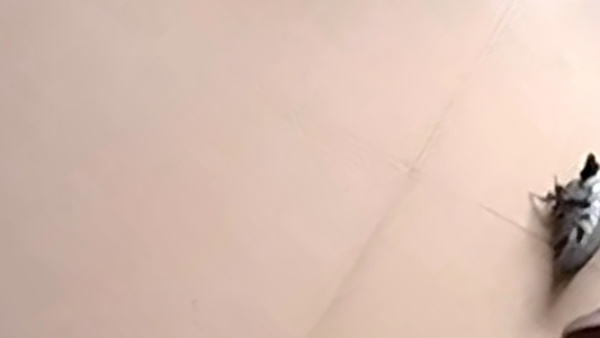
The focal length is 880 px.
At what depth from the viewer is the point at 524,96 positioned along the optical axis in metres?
1.651

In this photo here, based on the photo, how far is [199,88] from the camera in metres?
1.876

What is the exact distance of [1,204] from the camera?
1.780 meters

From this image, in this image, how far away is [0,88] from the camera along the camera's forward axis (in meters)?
1.834

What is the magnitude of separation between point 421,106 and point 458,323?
65.1 cm

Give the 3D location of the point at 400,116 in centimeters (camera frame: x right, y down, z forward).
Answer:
(23.0, -12.0, 201.4)

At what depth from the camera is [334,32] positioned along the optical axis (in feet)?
6.637

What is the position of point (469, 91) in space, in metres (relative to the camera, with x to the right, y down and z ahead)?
(0.318, -0.144, 1.644)

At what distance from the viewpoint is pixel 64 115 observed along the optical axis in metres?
1.836

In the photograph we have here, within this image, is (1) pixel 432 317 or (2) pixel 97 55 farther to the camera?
(2) pixel 97 55

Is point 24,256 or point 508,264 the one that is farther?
point 24,256

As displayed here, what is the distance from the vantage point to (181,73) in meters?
1.864

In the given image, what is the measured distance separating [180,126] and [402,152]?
1.669 ft

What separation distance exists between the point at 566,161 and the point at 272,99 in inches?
25.29

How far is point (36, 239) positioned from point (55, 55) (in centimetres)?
38.3

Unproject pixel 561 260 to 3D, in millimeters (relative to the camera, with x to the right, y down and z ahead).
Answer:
(437, 153, 1466)

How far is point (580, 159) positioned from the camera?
159.1cm

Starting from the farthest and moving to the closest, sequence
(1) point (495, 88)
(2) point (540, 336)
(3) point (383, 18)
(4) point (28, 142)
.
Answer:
(3) point (383, 18)
(4) point (28, 142)
(1) point (495, 88)
(2) point (540, 336)

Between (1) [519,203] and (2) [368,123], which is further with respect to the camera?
(2) [368,123]

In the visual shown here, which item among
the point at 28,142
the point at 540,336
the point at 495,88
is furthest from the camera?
the point at 28,142

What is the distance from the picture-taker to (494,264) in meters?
1.522

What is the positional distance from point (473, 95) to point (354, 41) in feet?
1.515

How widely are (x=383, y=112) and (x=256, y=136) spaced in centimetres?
32.0
